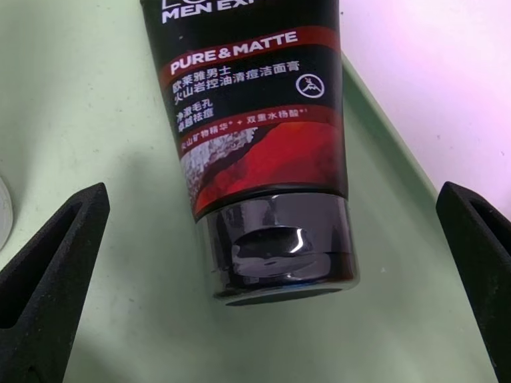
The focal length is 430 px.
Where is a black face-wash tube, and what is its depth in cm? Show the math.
Position in the image: (244, 34)
Edge pixels: (176, 142), (342, 130)
Apparent size = √((342 - 176)² + (142 - 130)²) = 166 px
Actual size ≈ 5.2 cm
Depth = focal length · actual size / apparent size = 430 · 5.2 / 166 = 13.5 cm
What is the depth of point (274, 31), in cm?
14.3
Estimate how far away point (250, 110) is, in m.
0.130
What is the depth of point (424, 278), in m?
0.167
